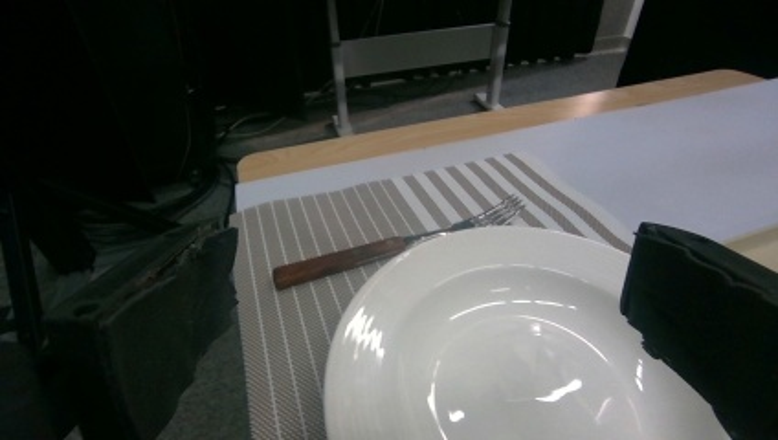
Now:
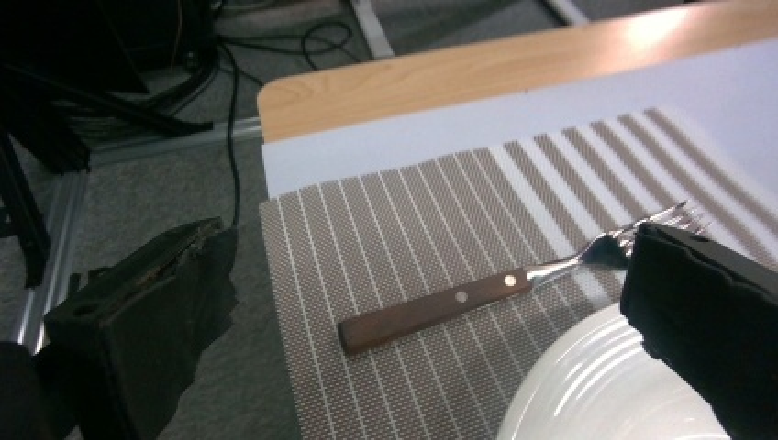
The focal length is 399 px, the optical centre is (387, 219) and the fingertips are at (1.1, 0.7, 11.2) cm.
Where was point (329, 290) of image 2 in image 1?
[270, 256]
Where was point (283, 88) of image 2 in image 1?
[256, 158]
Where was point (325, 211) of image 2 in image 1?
[274, 216]
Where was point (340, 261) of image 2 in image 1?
[279, 239]
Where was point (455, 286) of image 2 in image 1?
[354, 247]
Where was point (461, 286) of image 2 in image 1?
[358, 247]
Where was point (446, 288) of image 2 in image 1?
[348, 248]
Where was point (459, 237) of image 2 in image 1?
[362, 225]
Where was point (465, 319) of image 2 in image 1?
[360, 269]
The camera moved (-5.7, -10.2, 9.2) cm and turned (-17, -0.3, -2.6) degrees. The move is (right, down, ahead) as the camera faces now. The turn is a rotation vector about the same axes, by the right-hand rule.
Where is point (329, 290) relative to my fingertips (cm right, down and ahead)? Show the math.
Match in image 1: (270, 256)
Lens distortion: small
Without the rotation = (270, 256) rotated by (17, 0.3, 2.6) degrees = (271, 131)
Parallax in y = 131 - 290 = -159 px
Pixels from centre = 131 - 219 = -88 px
Depth = (focal length * move down - pixels from centre * move ahead) / parallax = (399 * (-10.2) - (-88) * 9.2) / (-159) = (-4069.8 - (-809.6)) / (-159) = -3260.2 / (-159) = 20.5 cm
Right of the camera = (x - centre x) * depth / focal length = (329 - 387) * 20.5 / 399 = -3.0 cm
Down from the camera = (y - centre y) * depth / focal length = (290 - 219) * 20.5 / 399 = 3.6 cm
From the fingertips = (right, down, depth) - fingertips = (-3.0, 3.6, 20.5) - (1.1, 0.7, 11.2) = (-4.1, 2.9, 9.3) cm
Between the fingers? no
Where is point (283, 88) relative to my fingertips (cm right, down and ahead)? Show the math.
Match in image 1: (256, 158)
Lens distortion: small
Without the rotation = (256, 158) rotated by (17, 0.3, 2.6) degrees = (251, 21)
Parallax in y = 21 - 88 = -67 px
Pixels from centre = 21 - 219 = -198 px
Depth = (focal length * move down - pixels from centre * move ahead) / parallax = (399 * (-10.2) - (-198) * 9.2) / (-67) = (-4069.8 - (-1821.6)) / (-67) = -2248.2 / (-67) = 33.6 cm
Right of the camera = (x - centre x) * depth / focal length = (283 - 387) * 33.6 / 399 = -8.8 cm
Down from the camera = (y - centre y) * depth / focal length = (88 - 219) * 33.6 / 399 = -11.0 cm
From the fingertips = (right, down, depth) - fingertips = (-8.8, -11.0, 33.6) - (1.1, 0.7, 11.2) = (-9.9, -11.7, 22.4) cm
Between the fingers? no
